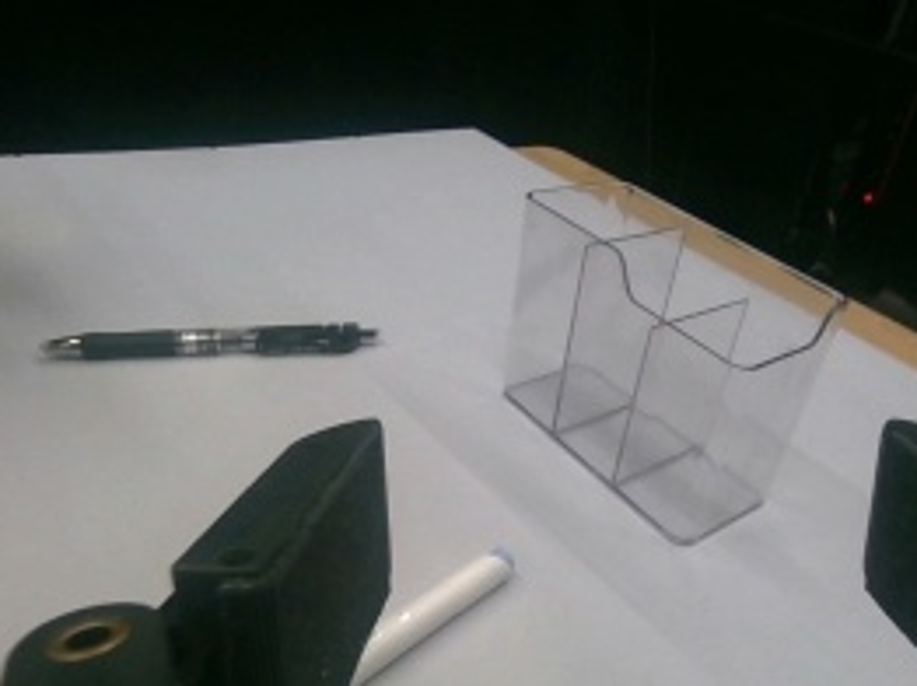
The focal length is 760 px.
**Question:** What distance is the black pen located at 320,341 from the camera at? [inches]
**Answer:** The depth is 15.0 in.

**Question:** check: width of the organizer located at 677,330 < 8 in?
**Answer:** Yep

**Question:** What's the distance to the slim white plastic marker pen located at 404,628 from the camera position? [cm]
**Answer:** The depth is 24.2 cm.

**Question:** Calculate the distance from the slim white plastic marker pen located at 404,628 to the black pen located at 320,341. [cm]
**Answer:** They're about 18.7 cm apart.

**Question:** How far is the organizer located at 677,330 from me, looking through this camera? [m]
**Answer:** Somewhere near 0.275 m.

